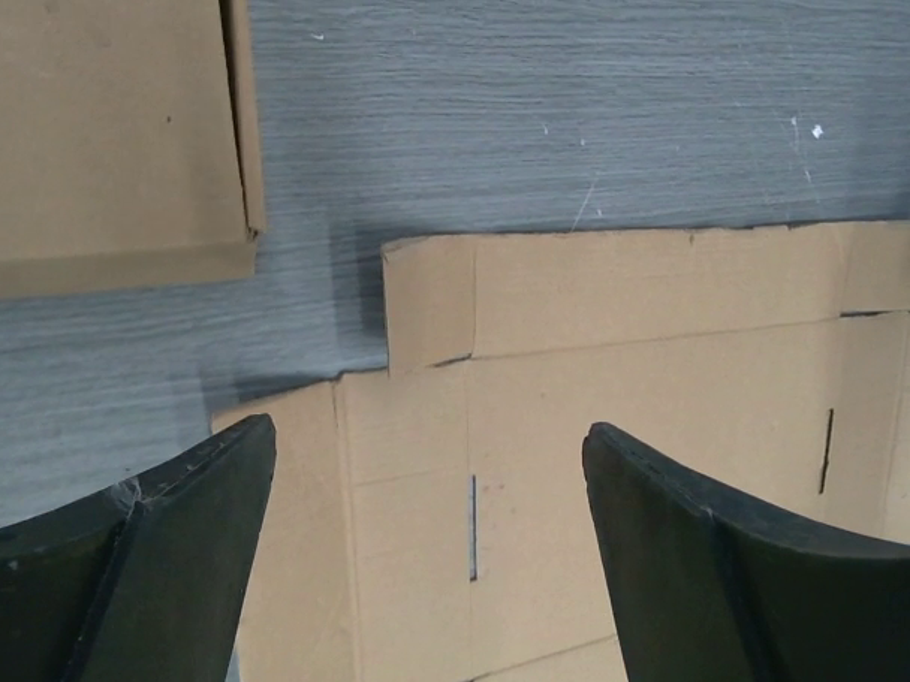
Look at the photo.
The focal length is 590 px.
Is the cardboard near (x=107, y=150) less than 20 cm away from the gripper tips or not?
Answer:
Yes.
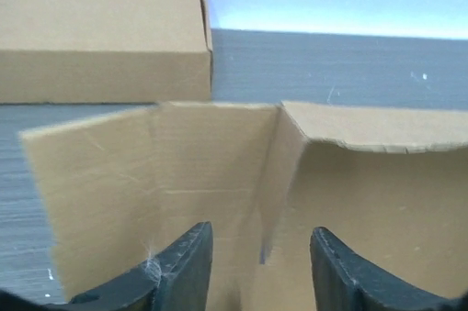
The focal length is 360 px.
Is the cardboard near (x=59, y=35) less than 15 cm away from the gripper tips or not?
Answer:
No.
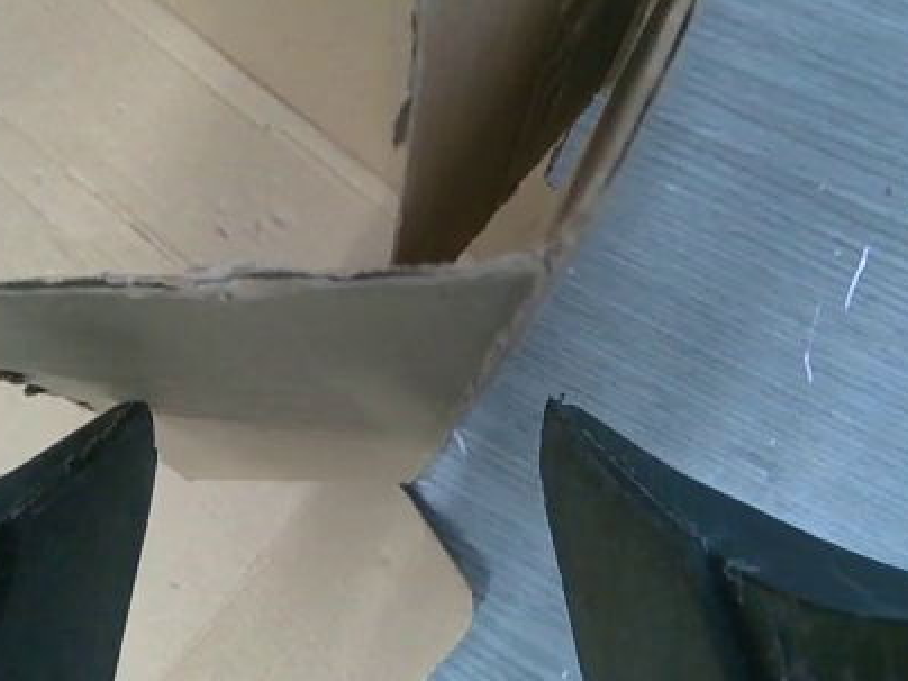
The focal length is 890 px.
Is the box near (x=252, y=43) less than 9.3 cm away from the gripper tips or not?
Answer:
No.
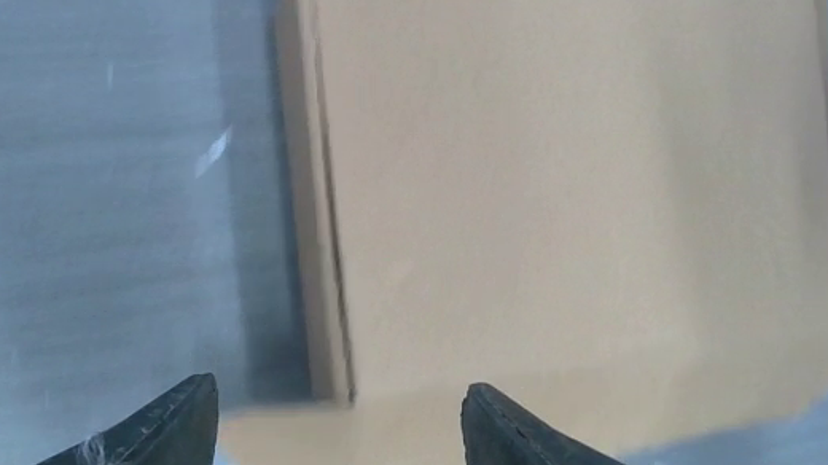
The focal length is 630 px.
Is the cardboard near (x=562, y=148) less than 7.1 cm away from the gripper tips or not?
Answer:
No.
